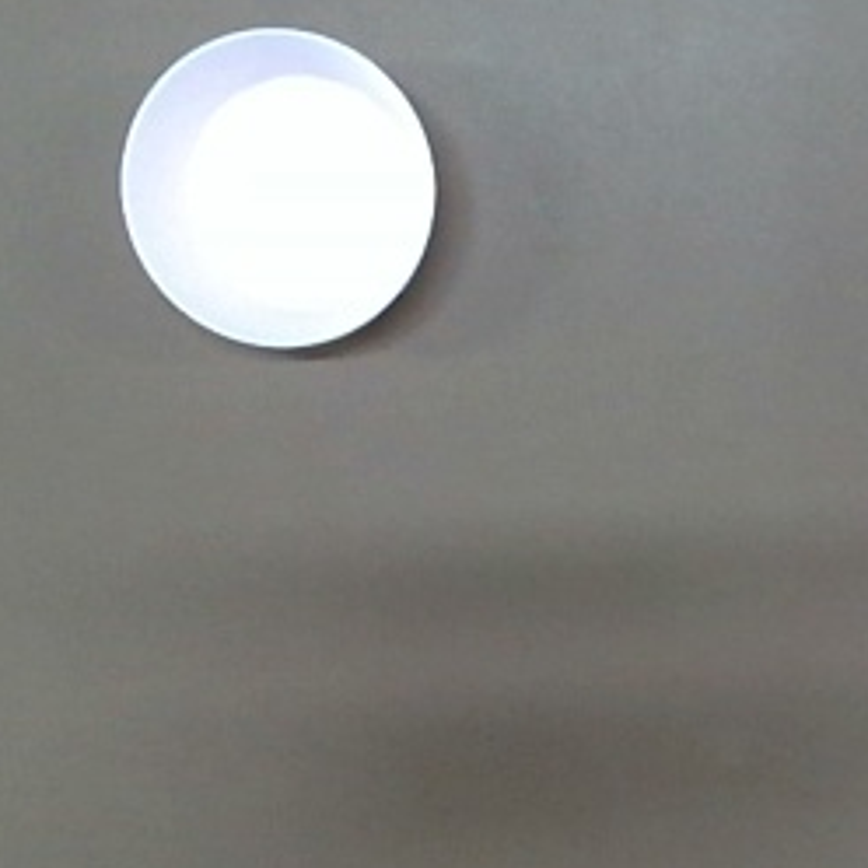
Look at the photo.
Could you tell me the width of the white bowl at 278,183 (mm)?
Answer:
120
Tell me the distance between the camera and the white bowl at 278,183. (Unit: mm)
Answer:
550
